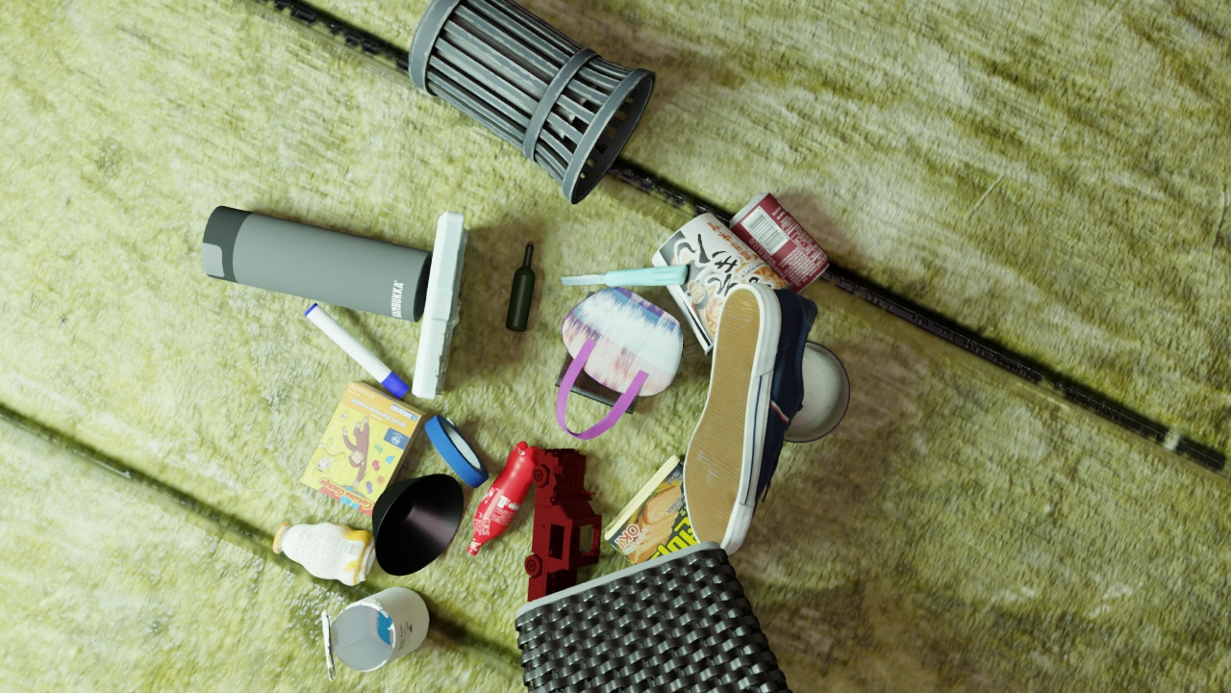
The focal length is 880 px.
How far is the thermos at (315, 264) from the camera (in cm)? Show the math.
Edges: (202, 238), (426, 288)
True span across the line of sight ≈ 25.8 cm
Span in the image = √((426 − 202)² + (288 − 238)²) = 230 px
Depth = focal length × true span ÷ span in the image = 880 × 25.8 ÷ 230 = 98.7 cm
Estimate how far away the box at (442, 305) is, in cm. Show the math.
Edges: (456, 212), (427, 399)
True span across the line of sight ≈ 20.7 cm
Span in the image = √((456 − 427)² + (399 − 212)²) = 189 px
Depth = focal length × true span ÷ span in the image = 880 × 20.7 ÷ 189 = 96.4 cm
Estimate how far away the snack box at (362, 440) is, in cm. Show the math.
Edges: (391, 396), (338, 501)
True span across the line of sight ≈ 13.5 cm
Span in the image = √((391 − 338)² + (501 − 396)²) = 118 px
Depth = focal length × true span ÷ span in the image = 880 × 13.5 ÷ 118 = 100.7 cm
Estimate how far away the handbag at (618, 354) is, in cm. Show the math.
Edges: (600, 289), (599, 435)
True span across the line of sight ≈ 16.3 cm
Span in the image = √((600 − 599)² + (435 − 289)²) = 146 px
Depth = focal length × true span ÷ span in the image = 880 × 16.3 ÷ 146 = 98.2 cm
